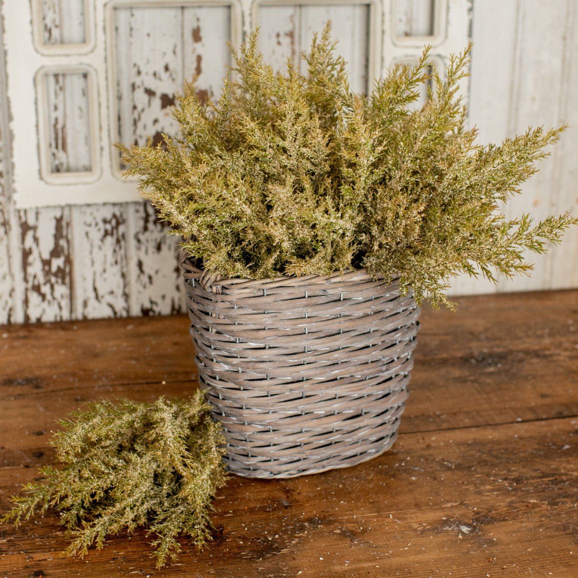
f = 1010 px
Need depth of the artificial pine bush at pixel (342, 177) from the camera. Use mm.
1028
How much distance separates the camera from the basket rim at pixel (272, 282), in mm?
1001
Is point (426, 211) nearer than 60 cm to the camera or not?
No
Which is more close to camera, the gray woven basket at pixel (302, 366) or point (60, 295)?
gray woven basket at pixel (302, 366)
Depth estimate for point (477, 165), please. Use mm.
1009
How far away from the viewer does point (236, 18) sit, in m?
1.431
